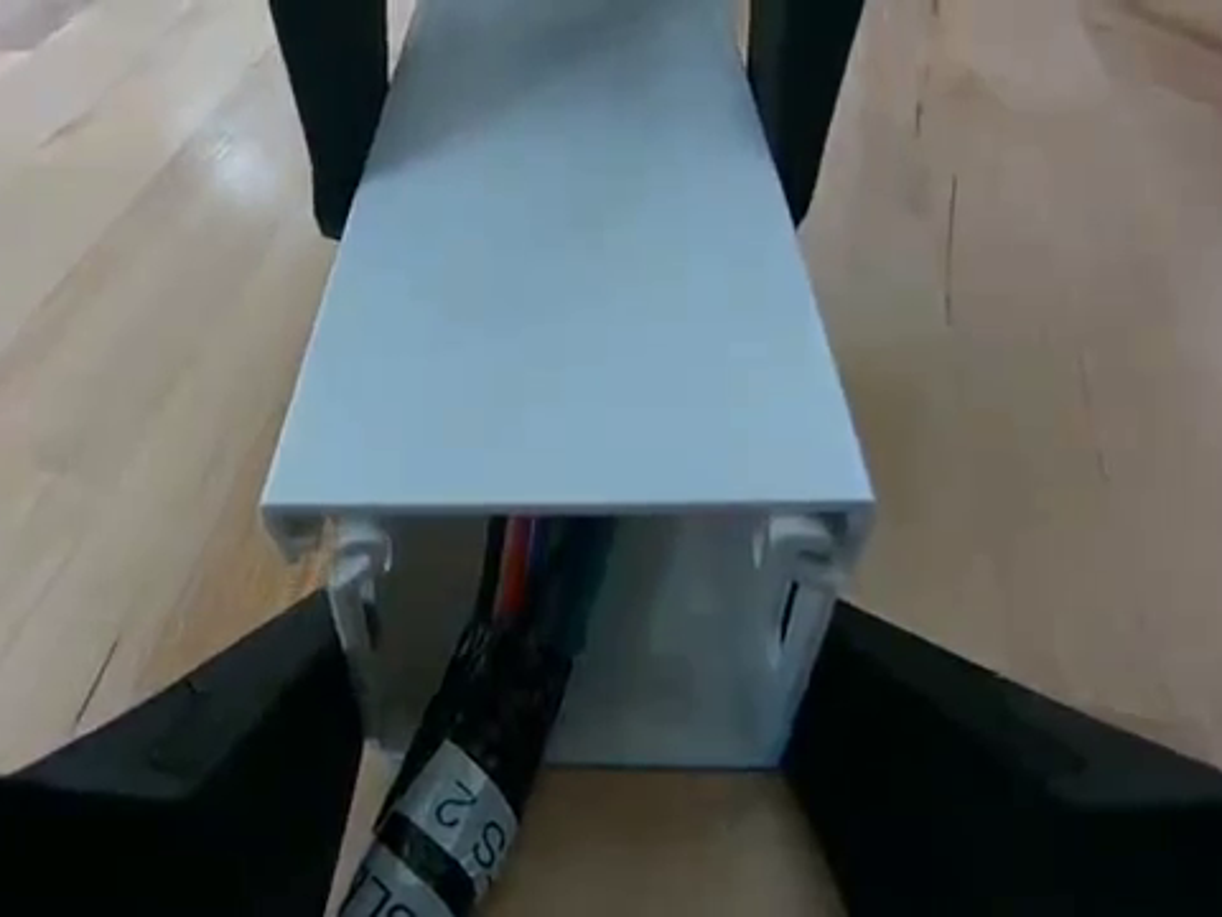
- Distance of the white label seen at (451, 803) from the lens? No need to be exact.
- Close to 4 in.
